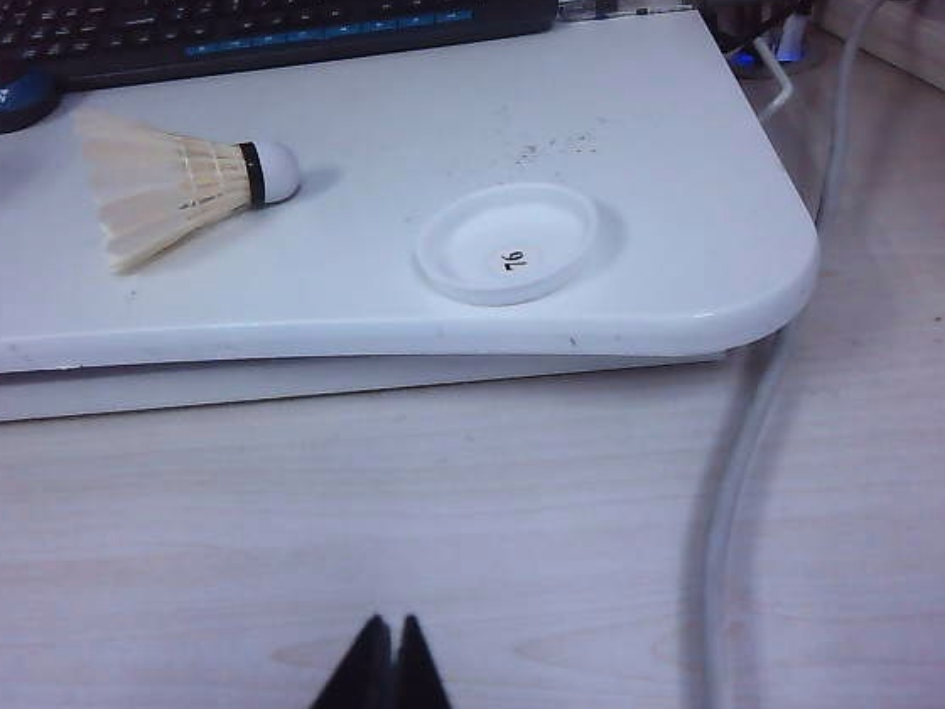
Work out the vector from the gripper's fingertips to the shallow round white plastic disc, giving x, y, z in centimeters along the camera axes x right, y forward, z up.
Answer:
(2.4, 19.8, 7.1)
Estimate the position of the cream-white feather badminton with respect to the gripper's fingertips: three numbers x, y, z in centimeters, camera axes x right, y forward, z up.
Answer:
(-11.4, 22.5, 9.8)
